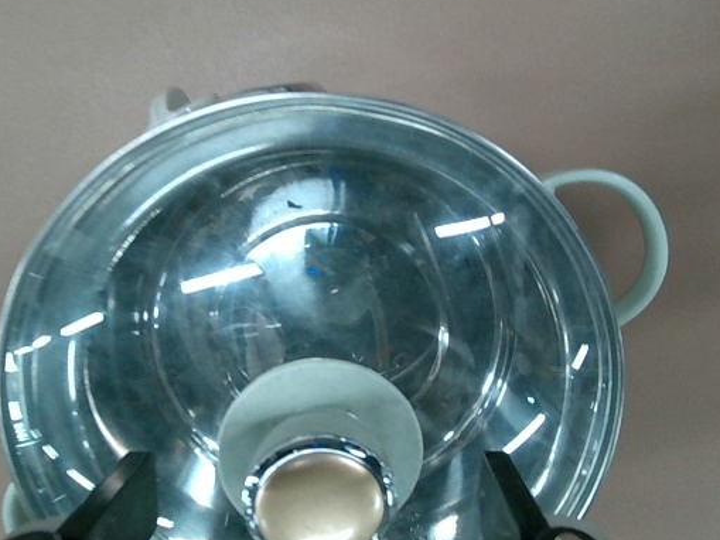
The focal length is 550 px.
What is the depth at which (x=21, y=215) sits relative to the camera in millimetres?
325

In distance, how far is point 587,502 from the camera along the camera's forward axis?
22.1 cm

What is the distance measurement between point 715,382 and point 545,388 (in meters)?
0.214

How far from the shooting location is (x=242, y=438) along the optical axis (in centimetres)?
17.6

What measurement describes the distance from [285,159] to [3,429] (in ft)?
0.497

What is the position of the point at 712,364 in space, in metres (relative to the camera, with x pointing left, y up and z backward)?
(-0.234, -0.062, -0.365)

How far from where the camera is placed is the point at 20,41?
0.303m

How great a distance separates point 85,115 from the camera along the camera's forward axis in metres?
0.314

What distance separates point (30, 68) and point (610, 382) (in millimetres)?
341

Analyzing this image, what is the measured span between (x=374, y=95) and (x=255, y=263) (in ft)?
0.435

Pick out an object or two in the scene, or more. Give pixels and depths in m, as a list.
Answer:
- tan knob (317, 511): 0.160 m

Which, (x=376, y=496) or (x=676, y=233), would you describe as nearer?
(x=376, y=496)

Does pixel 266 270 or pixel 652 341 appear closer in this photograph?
pixel 266 270

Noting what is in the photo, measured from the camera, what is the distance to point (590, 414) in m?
0.220

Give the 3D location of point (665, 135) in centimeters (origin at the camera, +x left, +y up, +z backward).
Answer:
(-18.5, 8.2, -33.0)

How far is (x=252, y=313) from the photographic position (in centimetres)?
25.8

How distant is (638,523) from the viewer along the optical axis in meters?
0.390

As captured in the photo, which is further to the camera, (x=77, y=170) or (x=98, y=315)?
(x=77, y=170)
